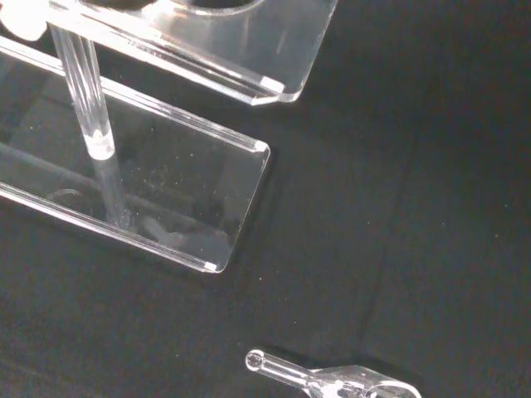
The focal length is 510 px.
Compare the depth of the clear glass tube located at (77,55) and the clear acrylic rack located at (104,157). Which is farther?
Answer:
The clear acrylic rack, I'd say.
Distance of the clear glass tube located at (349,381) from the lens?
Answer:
Depth: 29.7 cm.
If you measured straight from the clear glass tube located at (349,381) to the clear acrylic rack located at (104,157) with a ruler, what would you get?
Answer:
About 20.2 cm, straight-line.
